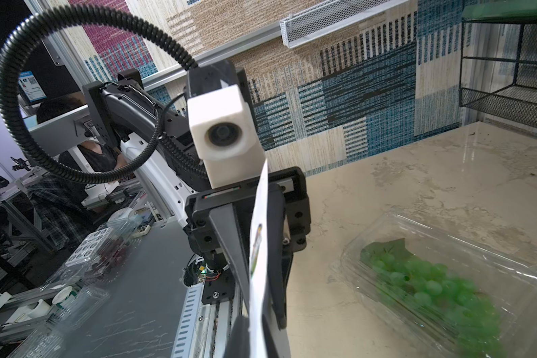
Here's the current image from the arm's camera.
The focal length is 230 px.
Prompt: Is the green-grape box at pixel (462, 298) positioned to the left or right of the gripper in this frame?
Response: right

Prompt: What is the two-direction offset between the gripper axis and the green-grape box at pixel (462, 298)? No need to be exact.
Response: 27 cm to the right; 14 cm down

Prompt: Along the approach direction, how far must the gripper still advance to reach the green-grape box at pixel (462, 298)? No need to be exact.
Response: approx. 15 cm

